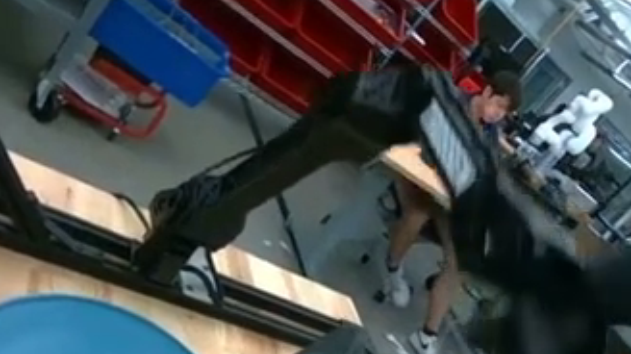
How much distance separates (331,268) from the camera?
3075 mm

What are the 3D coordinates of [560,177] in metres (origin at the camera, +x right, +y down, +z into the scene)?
(1.484, -0.002, 3.597)

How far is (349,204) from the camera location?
294.9cm

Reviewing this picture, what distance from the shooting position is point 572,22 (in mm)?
5202

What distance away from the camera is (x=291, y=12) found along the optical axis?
143.39 inches

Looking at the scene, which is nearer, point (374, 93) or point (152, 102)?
point (374, 93)

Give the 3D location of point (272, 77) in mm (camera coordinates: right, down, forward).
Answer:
(-226, -562, 3747)

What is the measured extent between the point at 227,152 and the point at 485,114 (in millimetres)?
1361

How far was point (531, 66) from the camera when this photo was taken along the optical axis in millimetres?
5261

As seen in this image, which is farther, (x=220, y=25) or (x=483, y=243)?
(x=220, y=25)

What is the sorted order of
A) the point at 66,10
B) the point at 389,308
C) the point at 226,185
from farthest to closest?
1. the point at 389,308
2. the point at 66,10
3. the point at 226,185

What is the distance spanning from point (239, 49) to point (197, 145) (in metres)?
0.73

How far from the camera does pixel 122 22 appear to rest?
2478mm

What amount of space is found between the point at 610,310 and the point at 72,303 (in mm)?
546

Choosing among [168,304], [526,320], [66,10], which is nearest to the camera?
[526,320]

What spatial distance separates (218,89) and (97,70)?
1459mm

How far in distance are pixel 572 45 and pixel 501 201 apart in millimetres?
5447

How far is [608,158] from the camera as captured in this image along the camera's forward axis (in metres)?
4.90

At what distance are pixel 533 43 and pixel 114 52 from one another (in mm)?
3846

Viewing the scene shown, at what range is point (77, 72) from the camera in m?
2.63

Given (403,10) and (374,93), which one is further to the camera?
(403,10)

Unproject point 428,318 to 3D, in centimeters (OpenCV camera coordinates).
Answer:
(57.1, 71.4, 306.1)

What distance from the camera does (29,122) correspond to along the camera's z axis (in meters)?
2.47
